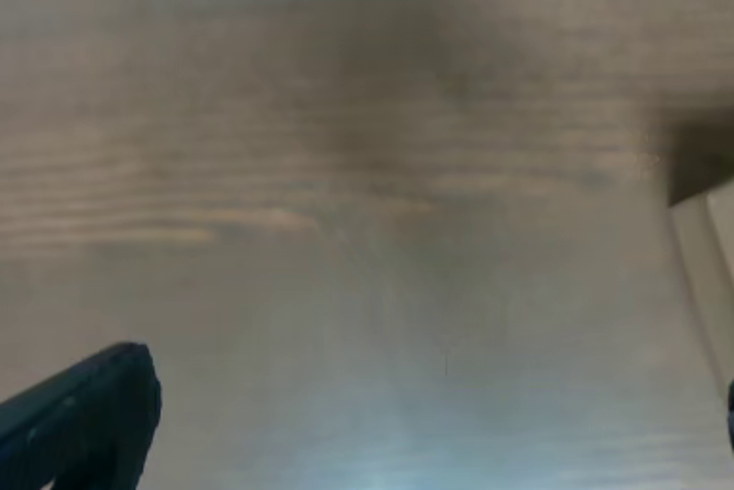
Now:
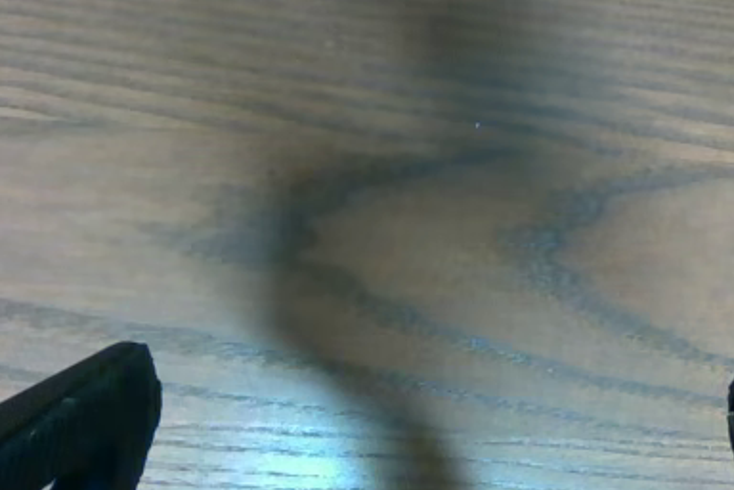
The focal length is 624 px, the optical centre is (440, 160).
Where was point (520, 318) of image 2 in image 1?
out of view
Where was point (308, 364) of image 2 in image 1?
out of view
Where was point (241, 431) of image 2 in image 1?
out of view
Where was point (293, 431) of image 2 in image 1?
out of view
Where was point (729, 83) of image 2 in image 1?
[612, 452]
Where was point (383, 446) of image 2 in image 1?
out of view
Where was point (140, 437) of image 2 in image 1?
on the gripper
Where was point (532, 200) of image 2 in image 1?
out of view
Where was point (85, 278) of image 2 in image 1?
out of view
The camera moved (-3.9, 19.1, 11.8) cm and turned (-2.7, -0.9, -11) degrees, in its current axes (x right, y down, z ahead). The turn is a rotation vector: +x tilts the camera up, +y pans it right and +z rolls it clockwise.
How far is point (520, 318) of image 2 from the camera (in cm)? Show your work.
Same point in image 1: out of view, so can't triangulate
Estimated depth ≈ 21.2 cm
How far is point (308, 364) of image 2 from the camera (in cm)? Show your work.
Same point in image 1: out of view, so can't triangulate
Estimated depth ≈ 20.6 cm
